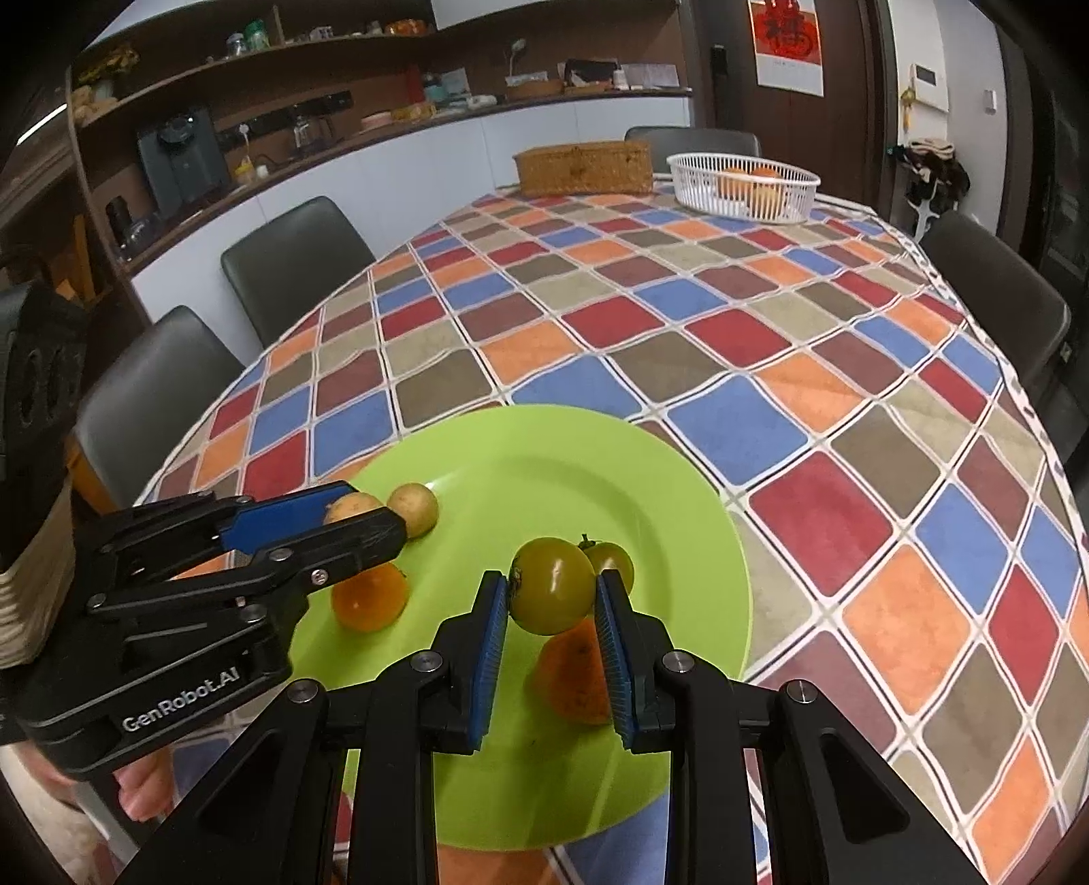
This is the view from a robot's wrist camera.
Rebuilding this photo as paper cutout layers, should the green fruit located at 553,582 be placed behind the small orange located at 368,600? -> No
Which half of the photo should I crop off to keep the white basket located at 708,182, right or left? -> Left
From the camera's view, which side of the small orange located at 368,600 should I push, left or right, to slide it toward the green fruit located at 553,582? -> Left
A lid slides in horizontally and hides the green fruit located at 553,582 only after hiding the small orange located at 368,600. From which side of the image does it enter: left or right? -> Left
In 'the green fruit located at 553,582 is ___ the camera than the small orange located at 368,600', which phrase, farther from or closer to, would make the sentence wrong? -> Farther from
